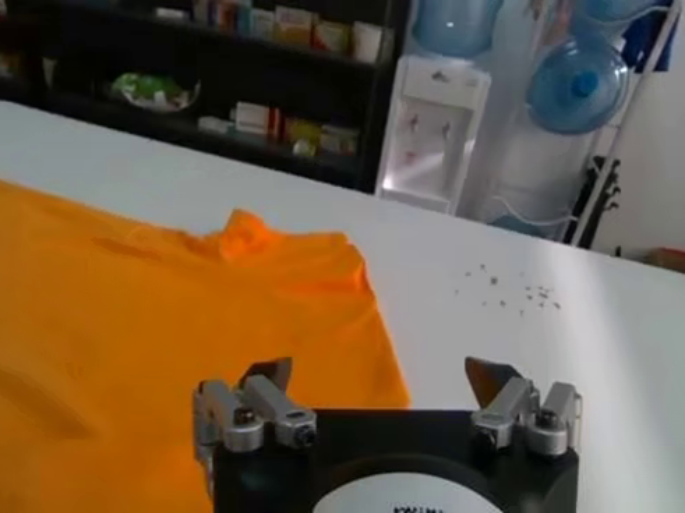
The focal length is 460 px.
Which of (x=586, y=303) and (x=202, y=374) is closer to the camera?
(x=202, y=374)

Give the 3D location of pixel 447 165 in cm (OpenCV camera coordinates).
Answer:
(35.8, -31.1, 156.5)

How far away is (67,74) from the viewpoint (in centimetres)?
206.0

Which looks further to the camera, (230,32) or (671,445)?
(230,32)

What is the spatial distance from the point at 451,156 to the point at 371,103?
0.332 m

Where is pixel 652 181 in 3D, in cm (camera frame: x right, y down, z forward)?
(118.6, -28.6, 171.8)

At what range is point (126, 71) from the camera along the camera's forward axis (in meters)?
2.080

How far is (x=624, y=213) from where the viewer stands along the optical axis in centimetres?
179.7

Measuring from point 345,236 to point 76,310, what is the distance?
27.3cm

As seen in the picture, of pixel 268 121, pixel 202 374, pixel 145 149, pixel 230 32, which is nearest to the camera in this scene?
pixel 202 374

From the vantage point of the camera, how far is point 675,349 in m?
0.453

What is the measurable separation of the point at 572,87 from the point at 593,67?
0.084 m

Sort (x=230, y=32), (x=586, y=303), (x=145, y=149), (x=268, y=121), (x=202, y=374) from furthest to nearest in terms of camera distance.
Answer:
(x=268, y=121) > (x=230, y=32) > (x=145, y=149) > (x=586, y=303) > (x=202, y=374)

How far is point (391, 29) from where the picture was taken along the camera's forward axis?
5.153 ft

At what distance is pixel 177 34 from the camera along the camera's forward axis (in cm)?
194.1

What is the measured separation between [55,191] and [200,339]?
1.055 feet

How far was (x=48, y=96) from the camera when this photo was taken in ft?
6.245

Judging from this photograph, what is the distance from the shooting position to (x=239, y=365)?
0.356 meters

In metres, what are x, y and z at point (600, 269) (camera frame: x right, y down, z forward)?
(0.329, 0.017, 0.575)

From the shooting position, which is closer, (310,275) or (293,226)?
(310,275)

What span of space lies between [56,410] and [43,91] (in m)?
2.010

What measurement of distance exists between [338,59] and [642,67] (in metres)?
0.932

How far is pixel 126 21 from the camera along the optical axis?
1.977m
